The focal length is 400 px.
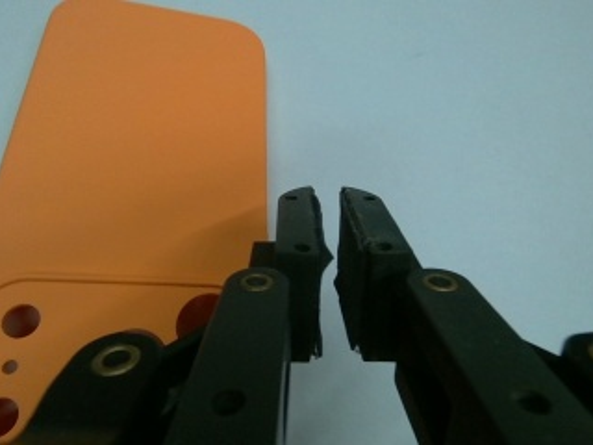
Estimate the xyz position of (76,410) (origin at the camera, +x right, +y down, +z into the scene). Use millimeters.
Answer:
(-28, 24, 51)

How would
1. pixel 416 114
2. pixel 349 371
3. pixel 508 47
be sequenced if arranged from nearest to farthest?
pixel 349 371
pixel 416 114
pixel 508 47

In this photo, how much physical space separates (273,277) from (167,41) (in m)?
0.108

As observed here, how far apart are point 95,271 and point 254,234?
0.043 meters

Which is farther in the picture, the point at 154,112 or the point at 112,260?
the point at 154,112

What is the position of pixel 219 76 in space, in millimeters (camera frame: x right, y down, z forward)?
(-27, -51, 141)

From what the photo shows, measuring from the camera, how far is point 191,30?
0.146 metres

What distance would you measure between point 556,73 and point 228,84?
0.616 ft

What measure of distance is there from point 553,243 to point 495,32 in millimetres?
127

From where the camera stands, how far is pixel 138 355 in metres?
0.061

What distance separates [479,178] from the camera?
0.169m

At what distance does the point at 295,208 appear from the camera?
0.091m

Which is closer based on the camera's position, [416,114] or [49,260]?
[49,260]

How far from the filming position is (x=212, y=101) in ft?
0.444

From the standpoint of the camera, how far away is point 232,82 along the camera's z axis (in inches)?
5.55

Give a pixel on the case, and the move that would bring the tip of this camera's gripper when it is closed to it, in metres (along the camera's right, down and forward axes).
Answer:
(119,167), offset (-0.062, -0.022, 0.004)

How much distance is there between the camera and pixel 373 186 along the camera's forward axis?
15.2 cm

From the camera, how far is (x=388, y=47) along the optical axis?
18.9 centimetres
